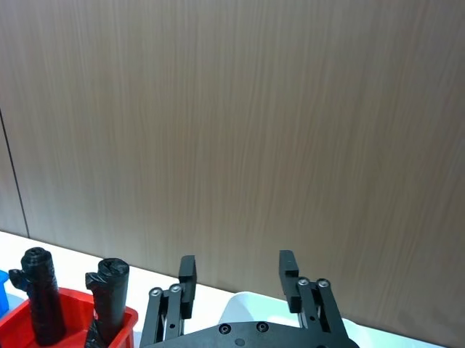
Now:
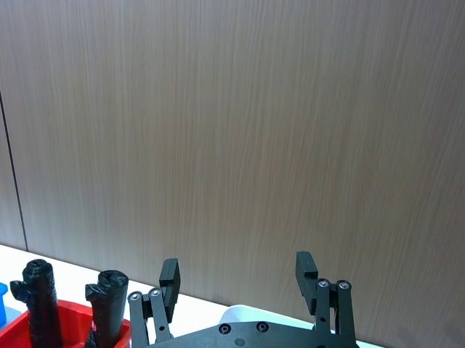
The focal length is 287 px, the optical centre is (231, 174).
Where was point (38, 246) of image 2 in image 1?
[39, 233]
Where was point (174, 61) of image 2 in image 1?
[172, 38]
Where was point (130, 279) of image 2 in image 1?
[132, 266]
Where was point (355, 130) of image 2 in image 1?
[366, 108]
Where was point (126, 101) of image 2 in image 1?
[123, 82]
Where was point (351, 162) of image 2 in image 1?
[361, 143]
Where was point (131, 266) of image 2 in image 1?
[134, 253]
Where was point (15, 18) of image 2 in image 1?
out of view
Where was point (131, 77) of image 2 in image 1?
[128, 57]
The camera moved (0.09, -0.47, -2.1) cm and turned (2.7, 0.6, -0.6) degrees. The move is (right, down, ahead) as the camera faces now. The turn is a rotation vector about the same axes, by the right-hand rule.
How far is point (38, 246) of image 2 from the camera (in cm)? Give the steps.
In image 1: (39, 233)
Lens distortion: small
With the camera's turn undone = (39, 233) rotated by (-2.7, -0.6, 0.6) degrees = (32, 246)
Parallax in x = 32 - 38 = -6 px, too small to triangulate
Estimated depth ≈ 68.0 cm
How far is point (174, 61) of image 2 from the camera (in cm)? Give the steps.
In image 1: (172, 38)
Lens distortion: small
With the camera's turn undone = (172, 38) rotated by (-2.7, -0.6, 0.6) degrees = (171, 53)
Parallax in y = 53 - 61 = -8 px, too small to triangulate
Estimated depth ≈ 47.3 cm
